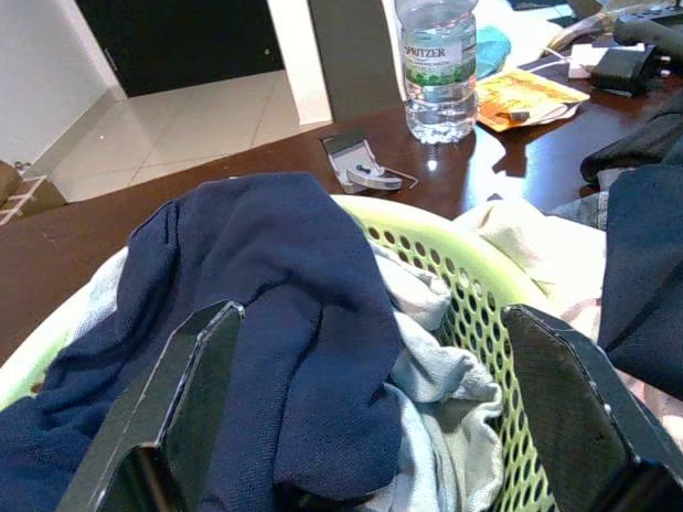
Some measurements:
How far back from the lens is the navy cloth near x=277, y=323? -> 22cm
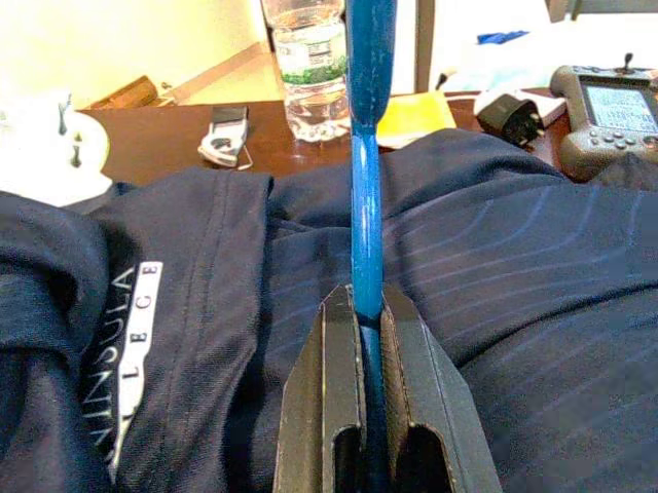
How far back from the lens is the spot at pixel x=47, y=341? -> 15cm
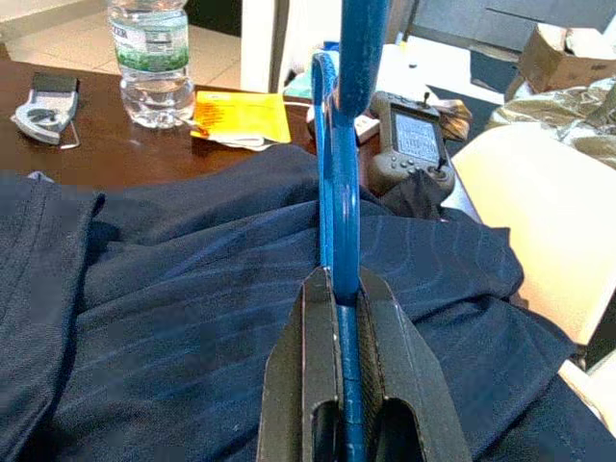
How far back from the lens is the spot at pixel x=445, y=292? -> 19cm
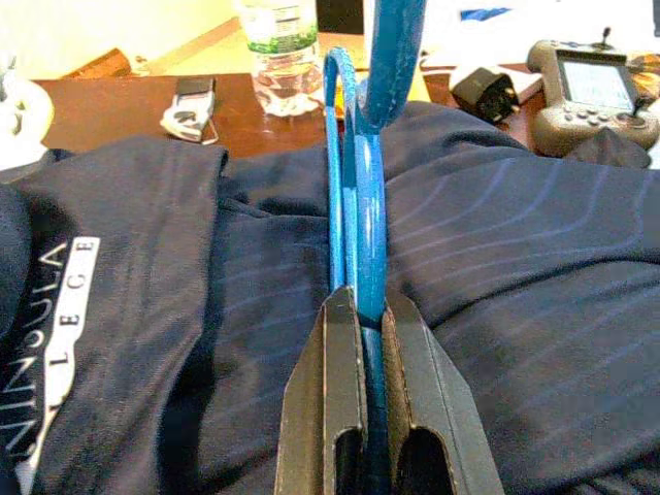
How far back from the lens is the handheld controller near x=593, y=88? -> 38cm
